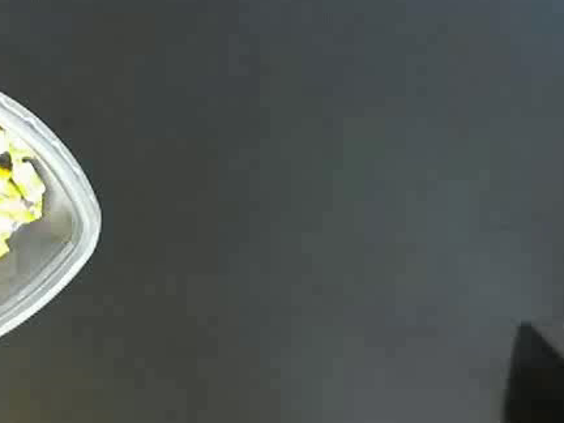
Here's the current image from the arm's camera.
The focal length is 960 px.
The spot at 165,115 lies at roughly 64 cm from the camera.
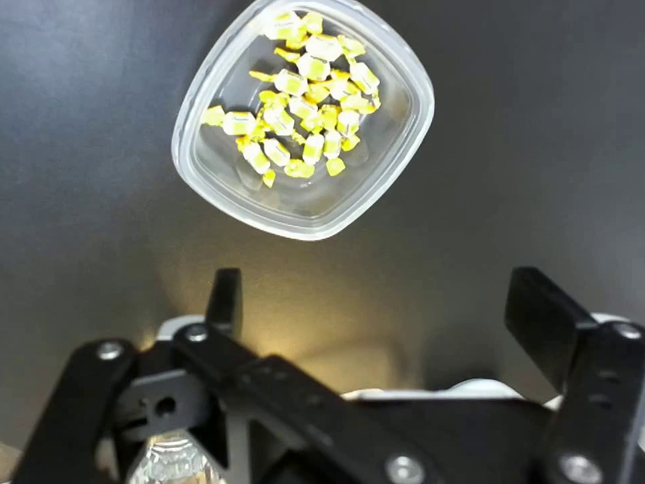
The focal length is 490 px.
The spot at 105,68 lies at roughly 35 cm from the camera.
